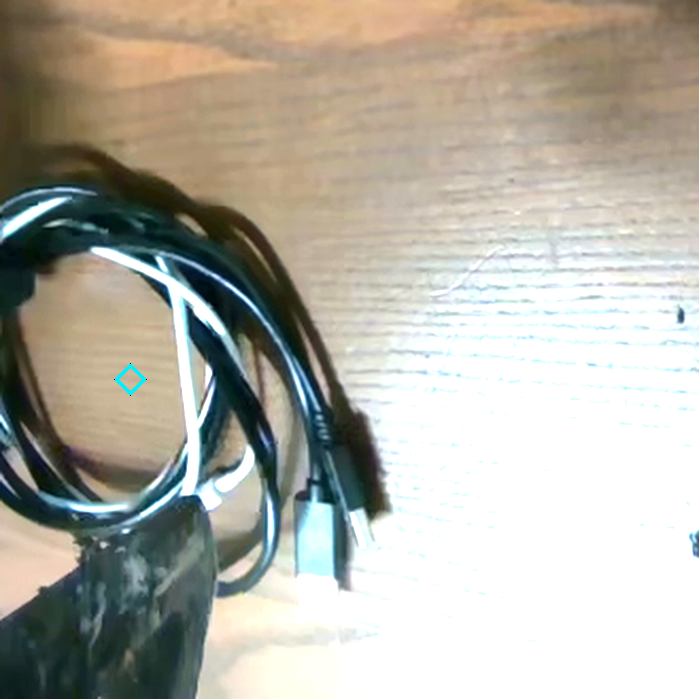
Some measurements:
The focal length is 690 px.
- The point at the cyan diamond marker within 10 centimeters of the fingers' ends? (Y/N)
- N
